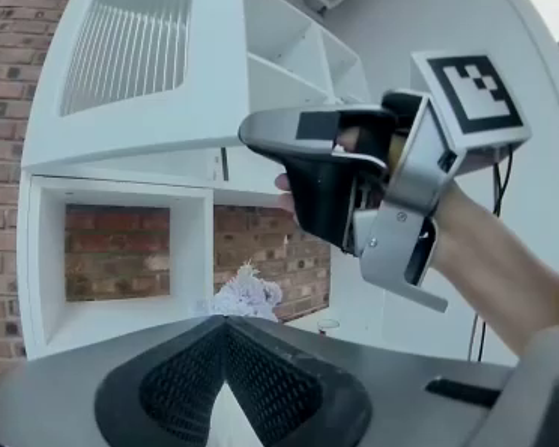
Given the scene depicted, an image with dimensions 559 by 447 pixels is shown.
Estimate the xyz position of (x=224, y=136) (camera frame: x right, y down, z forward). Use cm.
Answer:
(-4.3, -7.2, 17.3)

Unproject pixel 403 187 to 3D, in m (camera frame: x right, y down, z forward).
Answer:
(0.069, -0.019, 0.123)

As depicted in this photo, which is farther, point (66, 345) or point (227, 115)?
point (66, 345)

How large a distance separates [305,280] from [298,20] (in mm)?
992

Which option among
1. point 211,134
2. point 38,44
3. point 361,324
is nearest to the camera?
point 211,134

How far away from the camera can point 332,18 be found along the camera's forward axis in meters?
1.238

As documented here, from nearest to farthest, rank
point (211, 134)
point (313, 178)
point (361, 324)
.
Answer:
1. point (211, 134)
2. point (313, 178)
3. point (361, 324)

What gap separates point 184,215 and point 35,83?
57.7 cm

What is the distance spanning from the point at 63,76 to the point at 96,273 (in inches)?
18.54

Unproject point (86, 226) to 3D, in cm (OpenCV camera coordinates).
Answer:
(-47.6, 1.5, 43.5)

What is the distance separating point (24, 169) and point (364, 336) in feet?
3.599

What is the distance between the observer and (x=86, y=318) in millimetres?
315

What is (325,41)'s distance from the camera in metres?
0.715

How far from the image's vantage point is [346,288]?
953mm

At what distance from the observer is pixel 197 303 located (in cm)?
29.3

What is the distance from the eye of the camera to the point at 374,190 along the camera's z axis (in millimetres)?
187

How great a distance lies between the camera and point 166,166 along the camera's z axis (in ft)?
0.990

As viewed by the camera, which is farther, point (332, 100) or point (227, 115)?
point (332, 100)

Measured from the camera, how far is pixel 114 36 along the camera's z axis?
8.91 inches

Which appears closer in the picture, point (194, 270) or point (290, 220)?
point (194, 270)

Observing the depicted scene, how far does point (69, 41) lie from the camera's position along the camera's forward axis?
0.592 ft

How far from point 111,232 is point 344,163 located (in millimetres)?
578

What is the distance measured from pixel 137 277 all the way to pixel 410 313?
933 millimetres
